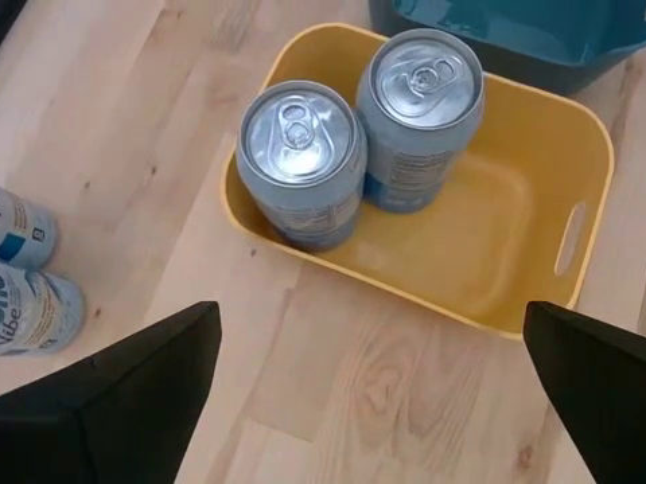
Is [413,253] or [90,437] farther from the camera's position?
[413,253]

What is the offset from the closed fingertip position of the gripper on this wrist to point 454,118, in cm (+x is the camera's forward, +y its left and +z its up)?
(9.3, -4.7, 7.8)

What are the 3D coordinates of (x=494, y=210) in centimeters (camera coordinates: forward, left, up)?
(31.6, -12.7, 2.3)

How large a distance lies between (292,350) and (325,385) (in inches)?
1.27

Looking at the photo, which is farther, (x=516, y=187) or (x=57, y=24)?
(x=57, y=24)

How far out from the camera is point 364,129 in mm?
217

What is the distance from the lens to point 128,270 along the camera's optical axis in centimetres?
32.1

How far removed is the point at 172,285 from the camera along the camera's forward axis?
316 mm

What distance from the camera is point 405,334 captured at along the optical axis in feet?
0.984

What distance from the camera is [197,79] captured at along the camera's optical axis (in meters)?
0.353

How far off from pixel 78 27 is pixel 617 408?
0.441 metres

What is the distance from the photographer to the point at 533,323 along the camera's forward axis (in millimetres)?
110

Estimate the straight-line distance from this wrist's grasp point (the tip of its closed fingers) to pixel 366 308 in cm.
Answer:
19.9

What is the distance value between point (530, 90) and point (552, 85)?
0.235ft

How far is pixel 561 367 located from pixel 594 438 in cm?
1.5

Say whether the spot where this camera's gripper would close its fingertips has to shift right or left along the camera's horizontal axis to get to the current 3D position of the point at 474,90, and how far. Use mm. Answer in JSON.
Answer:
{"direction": "right", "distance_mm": 57}

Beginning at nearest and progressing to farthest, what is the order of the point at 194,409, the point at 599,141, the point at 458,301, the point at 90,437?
the point at 90,437
the point at 194,409
the point at 599,141
the point at 458,301

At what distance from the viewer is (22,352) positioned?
0.895 feet

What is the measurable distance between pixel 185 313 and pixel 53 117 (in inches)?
13.09

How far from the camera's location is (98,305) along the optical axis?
0.316 m

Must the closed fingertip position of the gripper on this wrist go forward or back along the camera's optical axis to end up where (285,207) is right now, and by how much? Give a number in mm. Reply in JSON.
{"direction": "forward", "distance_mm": 99}

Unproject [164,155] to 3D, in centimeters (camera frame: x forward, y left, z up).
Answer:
(33.9, 12.1, 6.6)

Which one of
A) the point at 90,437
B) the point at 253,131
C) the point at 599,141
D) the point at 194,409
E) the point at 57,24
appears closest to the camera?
the point at 90,437

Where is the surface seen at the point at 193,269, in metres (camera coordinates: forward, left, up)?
(0.318, 0.093, -0.020)

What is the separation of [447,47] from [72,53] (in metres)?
0.313

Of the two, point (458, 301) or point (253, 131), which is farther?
point (458, 301)

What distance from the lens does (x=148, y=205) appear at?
13.03 inches
